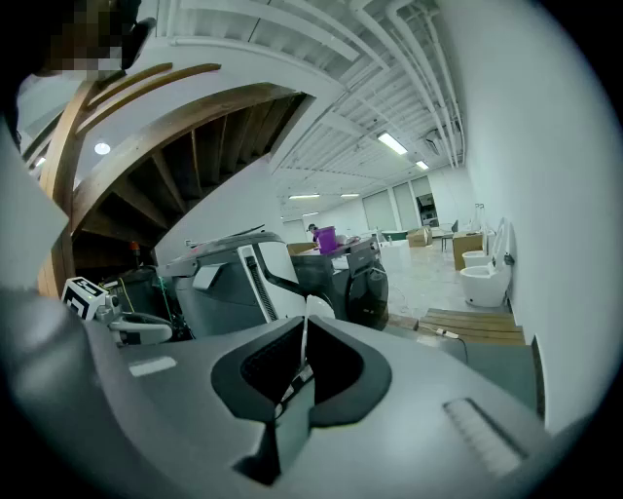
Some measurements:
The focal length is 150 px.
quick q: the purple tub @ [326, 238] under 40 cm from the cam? No
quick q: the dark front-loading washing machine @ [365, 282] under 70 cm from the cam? No
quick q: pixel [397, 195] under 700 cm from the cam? Yes
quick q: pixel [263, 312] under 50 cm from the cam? No
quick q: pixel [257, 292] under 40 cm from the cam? No
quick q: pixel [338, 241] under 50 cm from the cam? No
